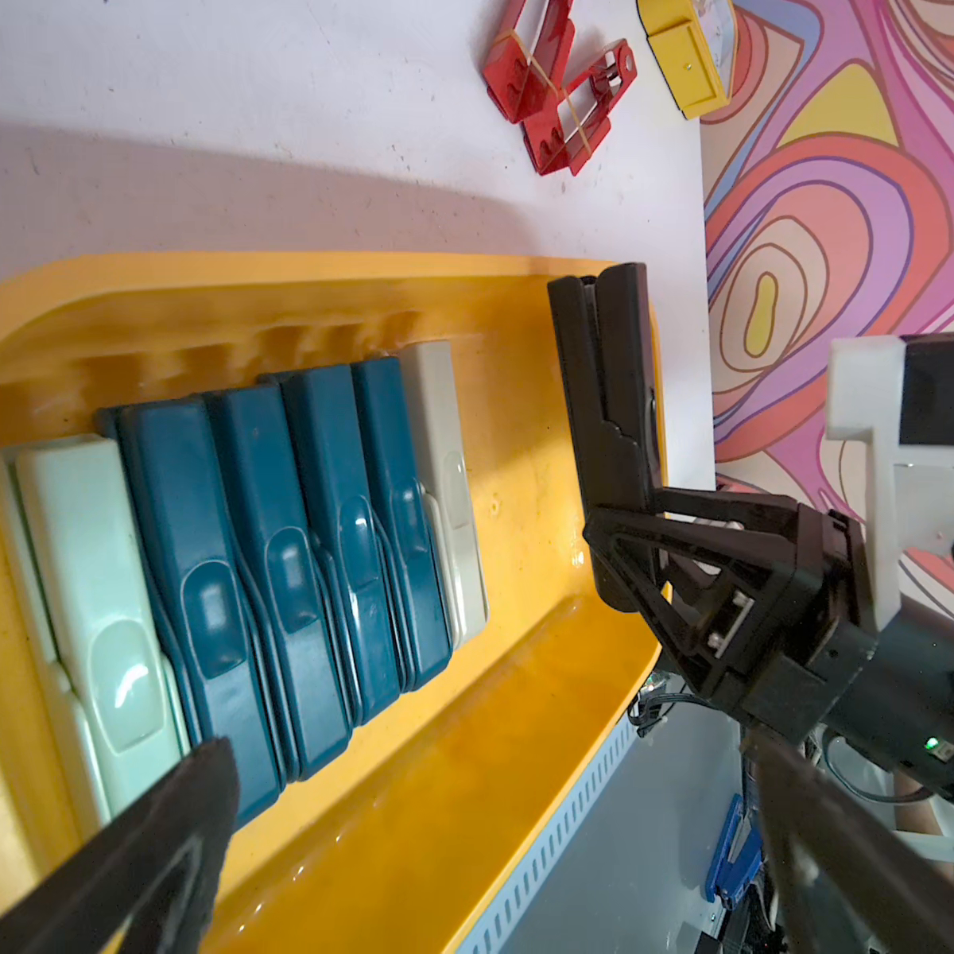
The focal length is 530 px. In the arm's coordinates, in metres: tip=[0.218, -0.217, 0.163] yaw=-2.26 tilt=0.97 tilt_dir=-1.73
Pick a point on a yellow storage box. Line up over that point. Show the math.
Yellow storage box: pixel (386, 846)
Where the gripper would land: (200, 633)
Gap right in the picture ≈ 0.081 m
Gap up in the picture ≈ -0.114 m
Picture right, in the arm's axes = (cos(yaw), sin(yaw)) = (cos(-2.26), sin(-2.26)) = (-0.636, -0.772)
Picture up, in the arm's axes = (-sin(yaw), cos(yaw)) = (0.772, -0.636)
Move = gap right · picture right + gap up · picture up = 0.081 · (-0.636, -0.772) + (-0.114) · (0.772, -0.636) = (-0.140, 0.010) m
New position = tip + move = (0.218, -0.217) + (-0.140, 0.010) = (0.078, -0.207) m
Length of the move = √((-0.140)² + 0.010²) = 0.140 m
Already lined up (within 0.02 m)? 0.140 ≥ 0.02, so no
